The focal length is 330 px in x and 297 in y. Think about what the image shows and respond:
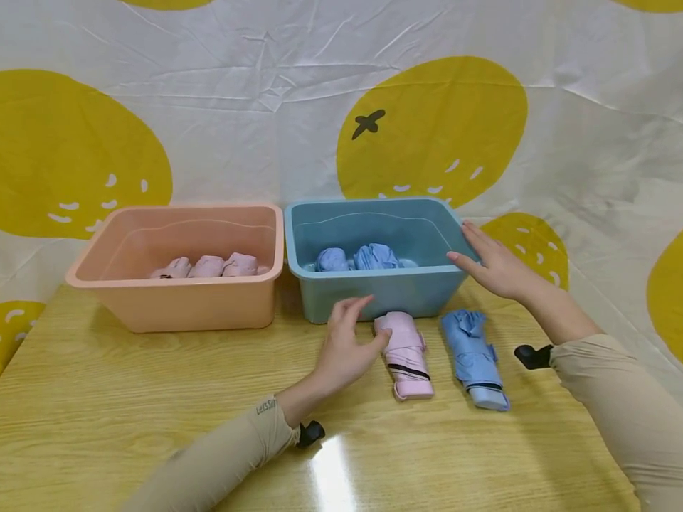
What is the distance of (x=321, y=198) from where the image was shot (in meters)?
0.655

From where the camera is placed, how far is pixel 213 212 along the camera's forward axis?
0.644m

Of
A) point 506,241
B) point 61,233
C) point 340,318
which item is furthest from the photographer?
point 506,241

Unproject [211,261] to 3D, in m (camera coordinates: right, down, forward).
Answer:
(-0.270, 0.013, 0.658)

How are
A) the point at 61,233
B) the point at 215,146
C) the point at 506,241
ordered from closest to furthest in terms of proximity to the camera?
the point at 215,146, the point at 61,233, the point at 506,241

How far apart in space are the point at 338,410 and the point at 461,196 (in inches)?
19.96

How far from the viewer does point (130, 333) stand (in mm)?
568

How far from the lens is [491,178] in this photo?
2.244 ft

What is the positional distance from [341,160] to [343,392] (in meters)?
0.442

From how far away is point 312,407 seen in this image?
39.9 cm

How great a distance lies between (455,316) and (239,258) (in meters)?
0.421

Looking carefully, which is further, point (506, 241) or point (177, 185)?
point (506, 241)

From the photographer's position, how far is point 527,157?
0.664 meters

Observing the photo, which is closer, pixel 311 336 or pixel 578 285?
pixel 311 336

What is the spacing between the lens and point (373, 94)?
51.1 cm

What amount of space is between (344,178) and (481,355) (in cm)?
41.1

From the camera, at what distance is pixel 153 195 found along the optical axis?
581 millimetres

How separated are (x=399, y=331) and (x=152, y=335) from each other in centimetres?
44.6

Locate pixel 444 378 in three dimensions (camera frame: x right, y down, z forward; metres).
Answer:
(0.167, 0.224, 0.563)

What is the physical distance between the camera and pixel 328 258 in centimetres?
70.4

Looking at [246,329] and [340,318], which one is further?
[246,329]

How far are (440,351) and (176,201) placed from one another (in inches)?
22.68

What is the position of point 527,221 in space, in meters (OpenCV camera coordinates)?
(0.391, -0.081, 0.748)
